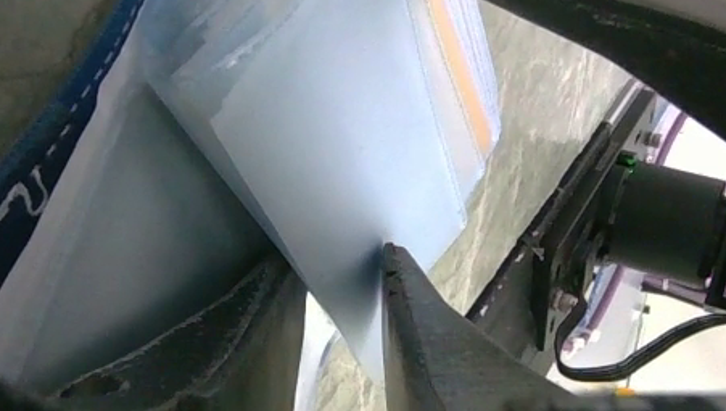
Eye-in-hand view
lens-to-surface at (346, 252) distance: 14.0 cm
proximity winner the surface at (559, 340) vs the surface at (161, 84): the surface at (161, 84)
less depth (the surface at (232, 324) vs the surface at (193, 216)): the surface at (232, 324)
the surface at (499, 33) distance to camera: 22.9 cm
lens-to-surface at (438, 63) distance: 14.9 cm
